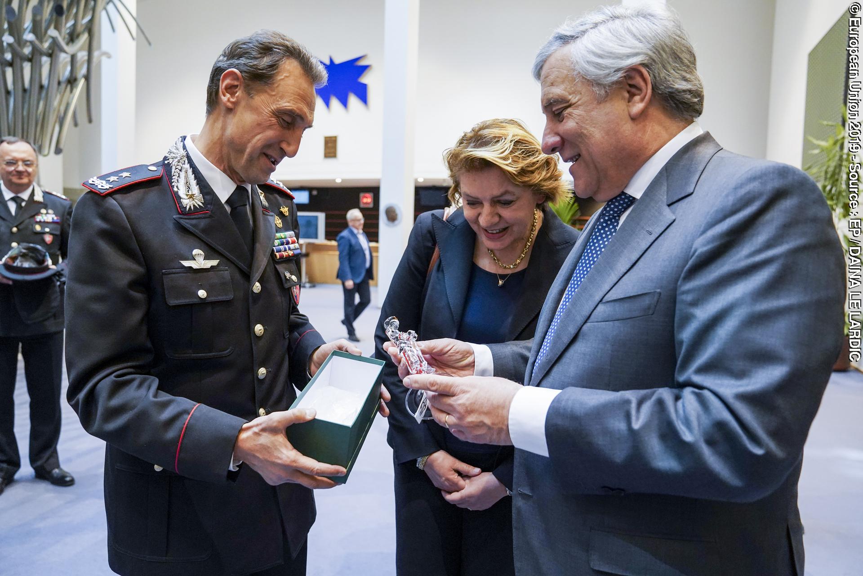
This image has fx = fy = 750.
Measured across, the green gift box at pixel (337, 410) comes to 0.15 meters.
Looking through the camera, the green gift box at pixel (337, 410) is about 1.50 meters away.
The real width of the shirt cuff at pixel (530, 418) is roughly 0.06 meters.
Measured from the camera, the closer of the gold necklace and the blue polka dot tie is the blue polka dot tie.
